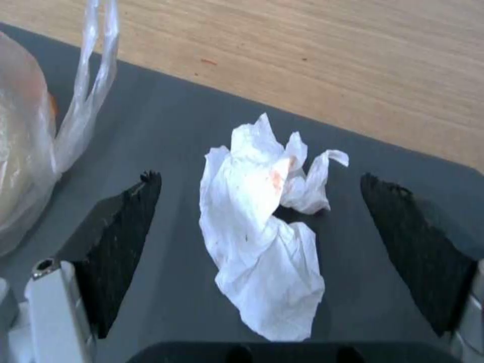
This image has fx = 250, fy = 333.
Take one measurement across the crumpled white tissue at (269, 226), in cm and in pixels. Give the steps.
True size ≈ 5.9 cm
Opposite edges: (200, 214), (315, 235)
Apparent size = √((315 − 200)² + (235 − 214)²) = 117 px
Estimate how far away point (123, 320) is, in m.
0.11
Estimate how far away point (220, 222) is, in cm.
12.4
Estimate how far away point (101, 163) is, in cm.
13.9
